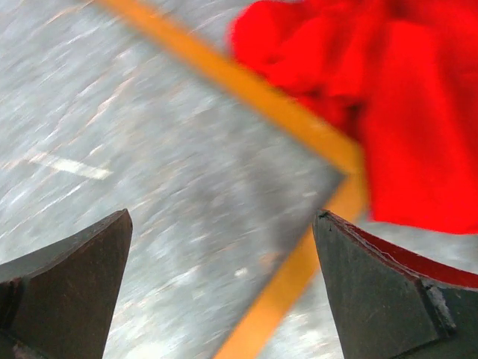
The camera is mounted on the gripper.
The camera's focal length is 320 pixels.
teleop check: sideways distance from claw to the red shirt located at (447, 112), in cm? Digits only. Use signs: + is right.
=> 13.1
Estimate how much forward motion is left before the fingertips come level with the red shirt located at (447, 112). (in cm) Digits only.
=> 6.7
